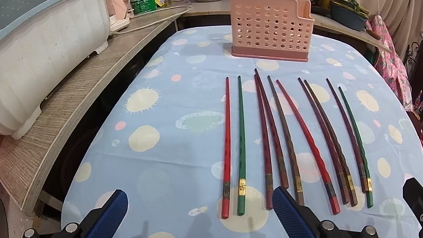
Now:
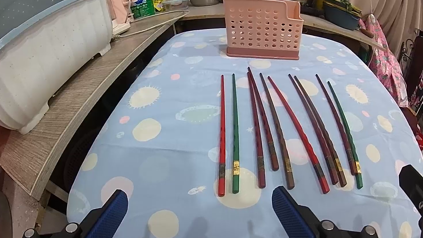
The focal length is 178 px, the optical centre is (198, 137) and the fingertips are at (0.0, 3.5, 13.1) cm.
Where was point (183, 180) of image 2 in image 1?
[183, 198]
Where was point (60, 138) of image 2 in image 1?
[50, 147]
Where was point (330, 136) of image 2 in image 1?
[342, 149]
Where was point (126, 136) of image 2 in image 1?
[121, 145]
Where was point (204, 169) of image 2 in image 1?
[207, 187]
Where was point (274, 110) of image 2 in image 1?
[283, 119]
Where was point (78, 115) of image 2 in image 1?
[70, 122]
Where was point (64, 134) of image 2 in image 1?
[55, 143]
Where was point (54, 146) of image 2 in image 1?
[44, 156]
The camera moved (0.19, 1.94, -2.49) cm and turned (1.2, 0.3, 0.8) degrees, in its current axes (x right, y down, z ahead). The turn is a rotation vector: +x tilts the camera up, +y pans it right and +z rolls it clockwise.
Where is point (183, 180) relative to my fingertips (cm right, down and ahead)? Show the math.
In image 1: (183, 198)
Lens distortion: too large to triangulate
Depth by eye ~ 20.8 cm
Right of the camera ~ -1.9 cm
Down from the camera ~ 5.2 cm
From the fingertips = (right, down, depth) - fingertips = (-1.9, 5.2, 20.8) - (0.0, 3.5, 13.1) = (-1.9, 1.7, 7.7) cm
Would closing now pinch that exact spot? no
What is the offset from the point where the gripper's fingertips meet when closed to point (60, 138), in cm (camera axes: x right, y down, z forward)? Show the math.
In image 1: (50, 147)
Lens distortion: too large to triangulate
Depth by eye ~ 19.6 cm
Right of the camera ~ -19.7 cm
Down from the camera ~ 0.1 cm
From the fingertips = (right, down, depth) - fingertips = (-19.7, 0.1, 19.6) - (0.0, 3.5, 13.1) = (-19.7, -3.4, 6.5) cm
Would closing now pinch that exact spot? no
